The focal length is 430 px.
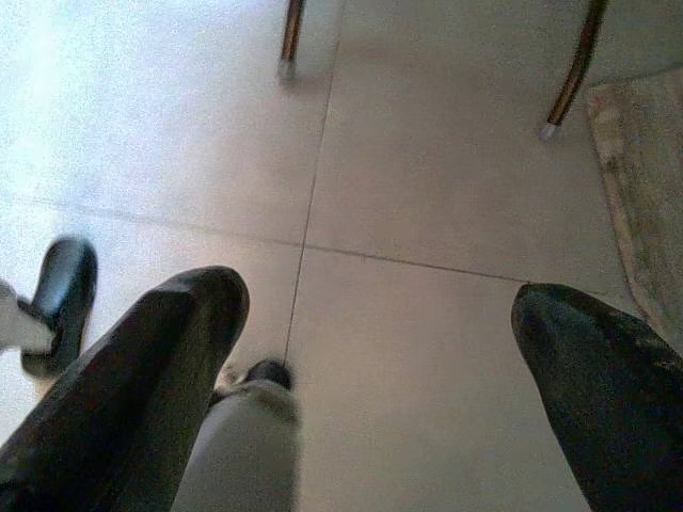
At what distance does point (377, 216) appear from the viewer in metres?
0.594

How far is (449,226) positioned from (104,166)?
0.481 metres

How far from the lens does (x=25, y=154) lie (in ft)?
1.896

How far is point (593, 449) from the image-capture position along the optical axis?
7.3 centimetres

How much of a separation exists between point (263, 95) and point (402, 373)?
0.432m

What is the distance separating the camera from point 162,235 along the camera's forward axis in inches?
22.89

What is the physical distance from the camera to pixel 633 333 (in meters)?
0.071

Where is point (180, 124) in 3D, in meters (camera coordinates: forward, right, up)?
(0.591, -0.221, 0.175)

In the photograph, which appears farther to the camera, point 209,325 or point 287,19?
point 287,19

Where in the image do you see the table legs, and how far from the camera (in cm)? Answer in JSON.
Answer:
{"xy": [291, 37], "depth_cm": 58.2}

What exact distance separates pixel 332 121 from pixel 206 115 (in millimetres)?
173

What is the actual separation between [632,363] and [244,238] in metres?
0.550

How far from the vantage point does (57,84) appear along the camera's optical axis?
58.4 centimetres

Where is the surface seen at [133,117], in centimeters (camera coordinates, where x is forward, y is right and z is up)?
(58.8, -28.5, 18.3)

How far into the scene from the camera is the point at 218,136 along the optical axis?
1.940 feet

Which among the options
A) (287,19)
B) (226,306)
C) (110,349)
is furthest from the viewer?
(287,19)

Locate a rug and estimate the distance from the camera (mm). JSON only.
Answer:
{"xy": [640, 192], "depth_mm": 623}

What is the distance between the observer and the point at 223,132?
59.1 cm

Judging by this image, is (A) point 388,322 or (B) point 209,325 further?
(A) point 388,322
